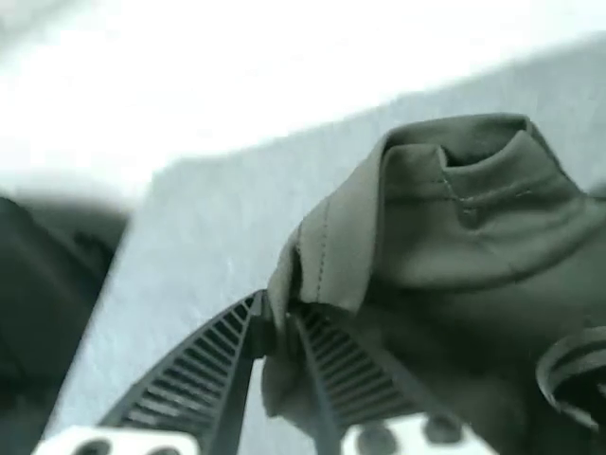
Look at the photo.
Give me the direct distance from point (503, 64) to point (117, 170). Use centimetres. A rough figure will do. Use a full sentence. The distance separating point (503, 64) and point (117, 170) is roughly 54 centimetres.
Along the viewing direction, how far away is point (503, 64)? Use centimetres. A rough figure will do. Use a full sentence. From where the picture was taken, point (503, 64) is about 43 centimetres away.
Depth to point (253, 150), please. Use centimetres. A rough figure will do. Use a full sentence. Point (253, 150) sits 57 centimetres from the camera.
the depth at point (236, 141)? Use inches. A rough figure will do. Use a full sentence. The camera is separated from point (236, 141) by 23 inches.
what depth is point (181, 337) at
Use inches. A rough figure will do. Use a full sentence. The range from the camera to point (181, 337) is 17 inches.
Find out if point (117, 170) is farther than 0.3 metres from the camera yep
